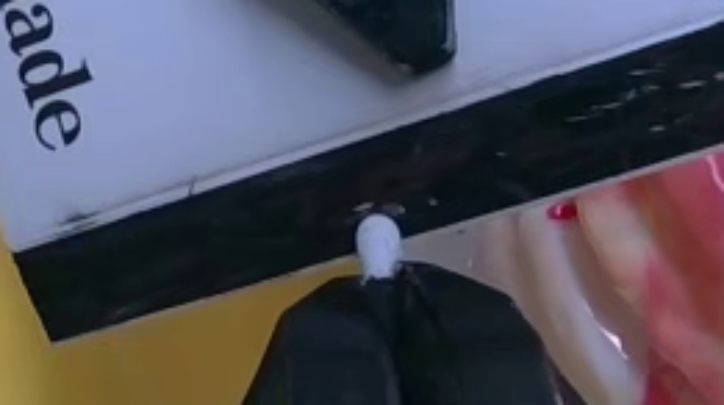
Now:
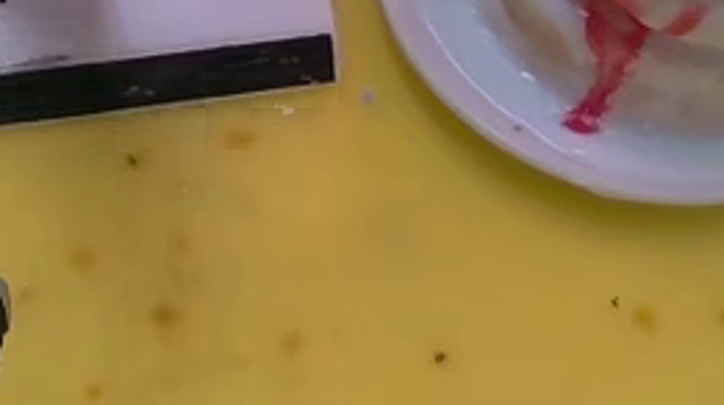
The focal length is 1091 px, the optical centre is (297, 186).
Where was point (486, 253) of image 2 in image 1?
out of view
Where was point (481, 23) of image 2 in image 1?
hidden
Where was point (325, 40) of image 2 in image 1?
hidden
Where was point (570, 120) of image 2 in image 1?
out of view
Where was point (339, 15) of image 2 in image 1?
hidden
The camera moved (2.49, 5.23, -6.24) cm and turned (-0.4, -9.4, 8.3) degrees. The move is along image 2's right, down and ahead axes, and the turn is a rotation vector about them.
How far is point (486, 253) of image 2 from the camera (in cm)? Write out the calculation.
Match in image 1: out of view, so can't triangulate
Depth by eye ≈ 22.6 cm
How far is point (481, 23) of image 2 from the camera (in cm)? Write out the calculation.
Match in image 1: hidden, so can't triangulate
Depth by eye ≈ 23.6 cm
